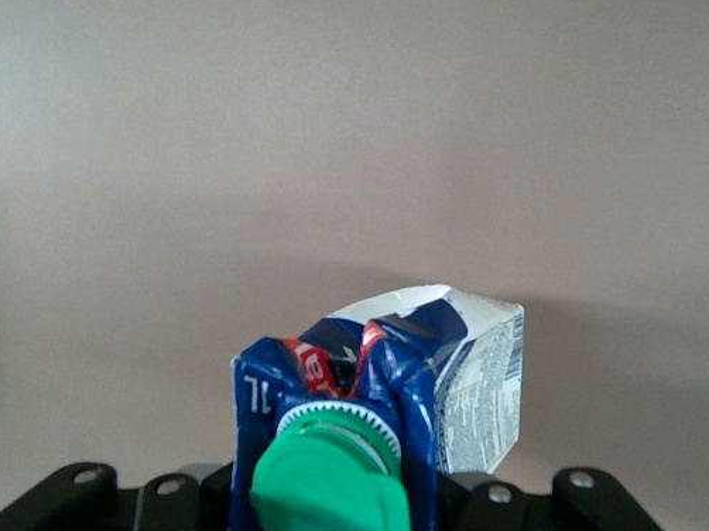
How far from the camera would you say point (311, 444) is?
About 10.9 cm
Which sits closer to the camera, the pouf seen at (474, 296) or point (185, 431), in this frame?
No pouf in view
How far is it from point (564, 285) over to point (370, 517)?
About 23.2 cm
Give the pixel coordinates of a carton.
(466, 370)
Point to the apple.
Not in frame
